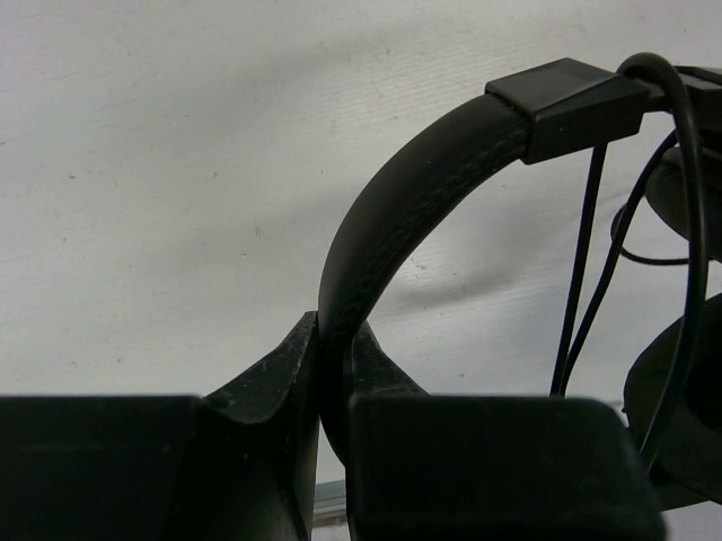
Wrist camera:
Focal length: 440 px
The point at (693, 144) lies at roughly 8.7 cm from the camera.
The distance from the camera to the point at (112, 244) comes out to 30.0 cm.
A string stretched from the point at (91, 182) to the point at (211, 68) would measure 10.9 cm.
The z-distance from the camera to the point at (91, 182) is 29.0 cm.
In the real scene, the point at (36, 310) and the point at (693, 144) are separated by 37.5 cm, point to point.
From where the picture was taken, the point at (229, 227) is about 29.6 cm away.
